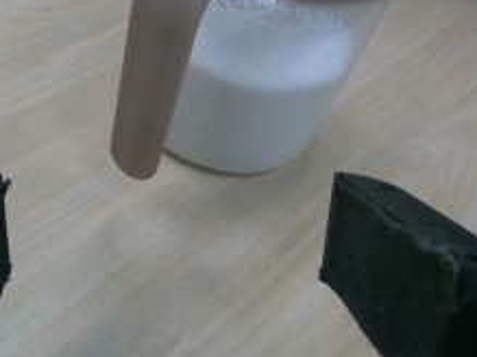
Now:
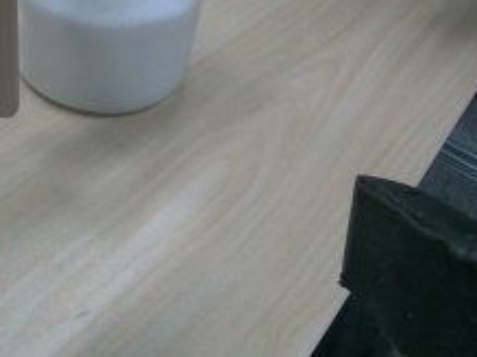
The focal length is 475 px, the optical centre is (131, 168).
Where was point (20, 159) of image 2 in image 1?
[143, 220]
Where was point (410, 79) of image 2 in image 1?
out of view
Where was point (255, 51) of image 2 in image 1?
[384, 107]
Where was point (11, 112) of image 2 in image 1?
[148, 174]
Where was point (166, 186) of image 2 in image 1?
[302, 264]
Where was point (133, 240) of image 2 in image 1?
[272, 329]
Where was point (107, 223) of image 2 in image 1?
[242, 305]
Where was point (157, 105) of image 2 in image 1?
[284, 165]
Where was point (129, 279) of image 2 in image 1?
out of view
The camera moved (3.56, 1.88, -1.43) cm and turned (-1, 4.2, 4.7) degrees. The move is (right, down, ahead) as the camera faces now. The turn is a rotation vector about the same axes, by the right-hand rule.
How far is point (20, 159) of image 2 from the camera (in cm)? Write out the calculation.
Match in image 1: (143, 220)
Lens distortion: small
Without the rotation = (143, 220) rotated by (1, -4.2, -4.7) degrees = (112, 212)
Disparity in x = 112 − 20 = 92 px
Pixels from centre = 112 − 131 = -19 px
Depth = (focal length × move right − pixels from centre × move ahead) ÷ disparity = (475 × 3.56 − (-19) × (-1.43)) ÷ 92 = (1691 − 27.17) ÷ 92 = 1663.83 ÷ 92 = 18.1 cm
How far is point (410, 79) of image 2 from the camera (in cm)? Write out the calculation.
Match in image 1: out of view, so can't triangulate
Depth ≈ 23.8 cm
